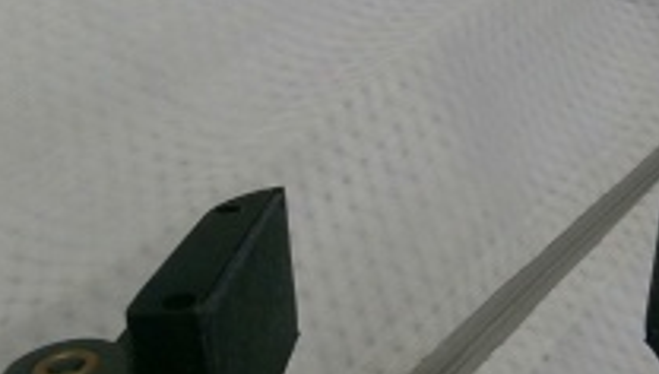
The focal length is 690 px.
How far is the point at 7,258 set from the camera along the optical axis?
0.549 ft

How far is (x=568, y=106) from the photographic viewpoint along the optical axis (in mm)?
224

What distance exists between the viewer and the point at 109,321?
0.529 ft

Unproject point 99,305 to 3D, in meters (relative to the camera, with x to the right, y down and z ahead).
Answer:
(-0.051, 0.028, 0.163)

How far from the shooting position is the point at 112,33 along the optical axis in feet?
0.678

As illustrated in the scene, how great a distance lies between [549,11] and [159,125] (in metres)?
0.141

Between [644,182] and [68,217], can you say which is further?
[644,182]

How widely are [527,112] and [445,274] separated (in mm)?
68

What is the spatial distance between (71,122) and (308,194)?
0.063 metres

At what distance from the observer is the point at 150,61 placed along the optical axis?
0.668 feet

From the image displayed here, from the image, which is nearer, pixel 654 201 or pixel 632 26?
pixel 654 201

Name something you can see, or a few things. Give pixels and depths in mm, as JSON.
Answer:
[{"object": "zipper", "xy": [502, 334], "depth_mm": 174}]

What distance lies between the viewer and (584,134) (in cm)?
21.9

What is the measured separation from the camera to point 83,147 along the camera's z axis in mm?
186

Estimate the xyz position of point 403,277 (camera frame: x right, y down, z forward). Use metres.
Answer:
(0.020, 0.024, 0.179)

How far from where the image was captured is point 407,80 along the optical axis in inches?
8.46

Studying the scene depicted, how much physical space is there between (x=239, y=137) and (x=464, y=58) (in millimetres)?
79
